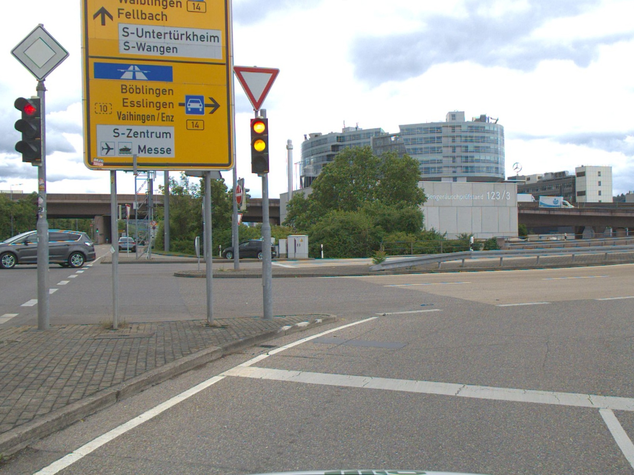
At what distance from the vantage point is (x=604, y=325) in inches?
422

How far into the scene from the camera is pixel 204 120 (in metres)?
10.2

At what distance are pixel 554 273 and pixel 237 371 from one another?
19.4 metres

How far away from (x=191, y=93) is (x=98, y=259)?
21.7 metres

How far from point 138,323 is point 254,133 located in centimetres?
358

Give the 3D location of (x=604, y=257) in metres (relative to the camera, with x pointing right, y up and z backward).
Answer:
(13.68, -0.93, -30.02)

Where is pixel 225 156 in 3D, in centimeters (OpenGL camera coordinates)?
(-146, 123, -1025)

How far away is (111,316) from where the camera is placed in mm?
12647

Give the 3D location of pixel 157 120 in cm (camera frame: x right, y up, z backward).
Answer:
(-248, 173, -1006)

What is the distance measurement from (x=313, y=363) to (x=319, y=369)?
0.17 meters

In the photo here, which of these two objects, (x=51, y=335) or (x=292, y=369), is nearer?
(x=292, y=369)

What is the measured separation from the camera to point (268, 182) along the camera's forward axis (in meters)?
11.1

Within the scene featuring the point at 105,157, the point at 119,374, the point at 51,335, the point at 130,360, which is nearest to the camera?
the point at 119,374

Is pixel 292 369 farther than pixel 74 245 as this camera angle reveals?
No

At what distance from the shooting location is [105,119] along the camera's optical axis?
985cm

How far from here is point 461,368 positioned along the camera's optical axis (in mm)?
7174

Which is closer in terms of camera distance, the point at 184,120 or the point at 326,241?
the point at 184,120

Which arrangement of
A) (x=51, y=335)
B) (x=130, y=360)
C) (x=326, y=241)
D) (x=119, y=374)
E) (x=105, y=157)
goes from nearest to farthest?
(x=119, y=374) < (x=130, y=360) < (x=51, y=335) < (x=105, y=157) < (x=326, y=241)

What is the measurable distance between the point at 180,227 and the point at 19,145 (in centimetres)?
5586

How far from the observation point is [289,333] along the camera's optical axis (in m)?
9.75

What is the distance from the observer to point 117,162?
388 inches

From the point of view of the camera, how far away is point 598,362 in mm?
7569

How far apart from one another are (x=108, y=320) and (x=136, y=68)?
14.9 feet
